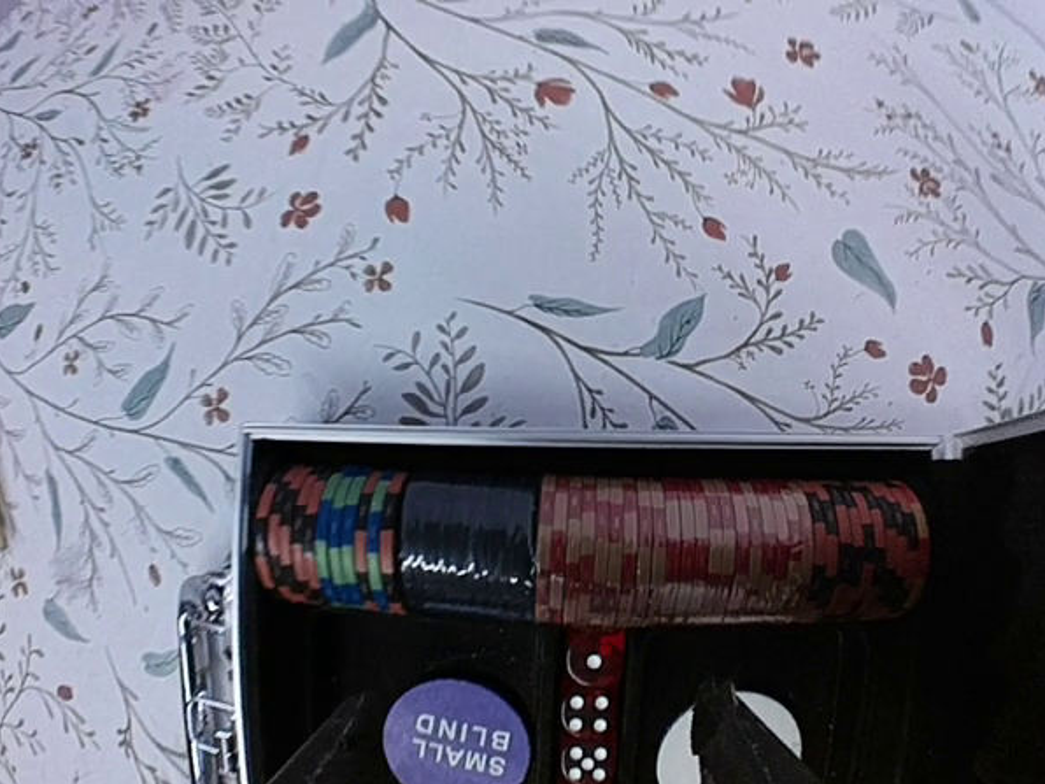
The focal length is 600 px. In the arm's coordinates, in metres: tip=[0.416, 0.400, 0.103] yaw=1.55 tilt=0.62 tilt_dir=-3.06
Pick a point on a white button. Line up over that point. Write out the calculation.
White button: at (681, 772)
Where the gripper would land: (555, 648)
Offset right in the image ≈ 0.038 m
Offset up in the image ≈ -0.046 m
Image right, in the arm's axes = (cos(yaw), sin(yaw)) = (cos(1.55), sin(1.55)) = (0.021, 1.000)
Image up, in the arm's axes = (-sin(yaw), cos(yaw)) = (-1.000, 0.021)
Move = offset right × image right + offset up × image up = 0.038 × (0.021, 1.000) + (-0.046) × (-1.000, 0.021) = (0.047, 0.037) m
New position = tip + move = (0.416, 0.400) + (0.047, 0.037) = (0.463, 0.437) m
Distance to move = √(0.047² + 0.037²) = 0.060 m
Lined up already (within 0.02 m)? 0.060 ≥ 0.02, so no
